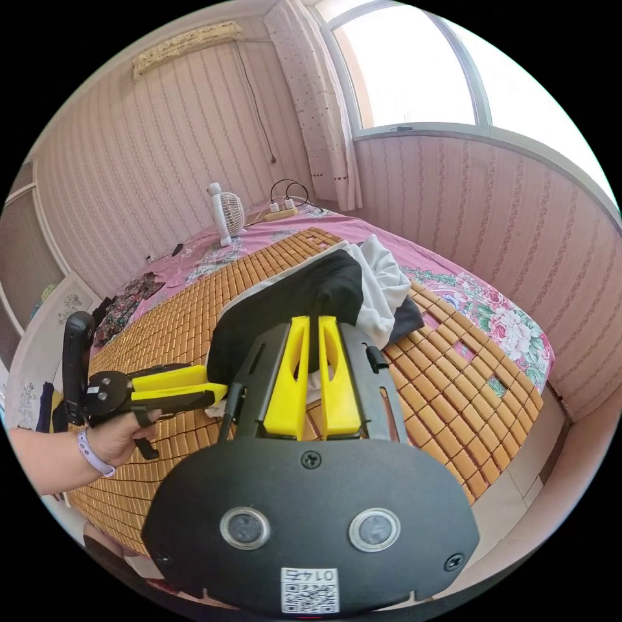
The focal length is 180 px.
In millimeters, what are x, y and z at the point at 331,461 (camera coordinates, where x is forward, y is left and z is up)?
(42, -6, -42)

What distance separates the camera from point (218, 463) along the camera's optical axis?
3.9 cm

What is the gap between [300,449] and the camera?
4.5cm

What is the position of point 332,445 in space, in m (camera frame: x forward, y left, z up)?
(0.046, -0.006, -0.039)

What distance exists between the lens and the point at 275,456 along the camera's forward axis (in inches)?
1.70

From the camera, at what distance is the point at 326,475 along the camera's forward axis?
3.8cm

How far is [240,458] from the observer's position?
42 mm

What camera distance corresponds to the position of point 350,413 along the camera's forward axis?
0.061 meters

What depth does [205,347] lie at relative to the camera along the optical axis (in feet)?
1.056

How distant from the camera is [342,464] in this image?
4.1cm

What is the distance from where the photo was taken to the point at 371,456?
1.67 inches

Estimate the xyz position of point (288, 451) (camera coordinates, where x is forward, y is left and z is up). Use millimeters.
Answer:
(45, 7, -40)
